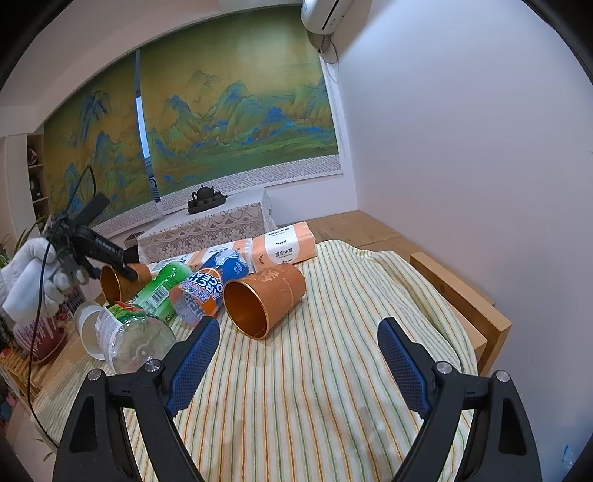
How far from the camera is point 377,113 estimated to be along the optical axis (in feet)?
3.449

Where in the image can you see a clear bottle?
[137,334]

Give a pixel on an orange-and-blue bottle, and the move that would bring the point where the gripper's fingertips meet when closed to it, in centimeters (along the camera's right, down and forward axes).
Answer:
(208, 293), offset (-11.3, 1.0, 14.0)

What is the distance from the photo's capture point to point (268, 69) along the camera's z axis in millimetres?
1287

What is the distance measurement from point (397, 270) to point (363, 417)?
250 millimetres

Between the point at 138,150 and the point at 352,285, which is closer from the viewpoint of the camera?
the point at 352,285

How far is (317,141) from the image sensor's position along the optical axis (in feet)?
5.173

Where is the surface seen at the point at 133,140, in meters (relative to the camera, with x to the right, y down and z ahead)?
(-1.324, -0.939, 1.315)

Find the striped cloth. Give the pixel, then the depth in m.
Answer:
(334,389), 0.167 m

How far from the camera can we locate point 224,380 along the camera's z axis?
19.5 cm

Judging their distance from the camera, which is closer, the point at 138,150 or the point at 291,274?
the point at 291,274

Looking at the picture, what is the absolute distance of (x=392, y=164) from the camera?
1.097m

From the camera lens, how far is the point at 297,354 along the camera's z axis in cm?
21.6

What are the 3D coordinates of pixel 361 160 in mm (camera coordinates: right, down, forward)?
(456, -677, 1473)

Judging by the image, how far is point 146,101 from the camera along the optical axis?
1.206m

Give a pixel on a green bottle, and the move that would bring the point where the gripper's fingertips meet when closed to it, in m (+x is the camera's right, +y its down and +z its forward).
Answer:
(163, 289), offset (-0.197, 0.012, 0.163)

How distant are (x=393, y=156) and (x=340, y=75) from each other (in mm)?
874

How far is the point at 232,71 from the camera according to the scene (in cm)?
125.2

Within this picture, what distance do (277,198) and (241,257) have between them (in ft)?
4.725

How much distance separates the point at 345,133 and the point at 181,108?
129.5cm
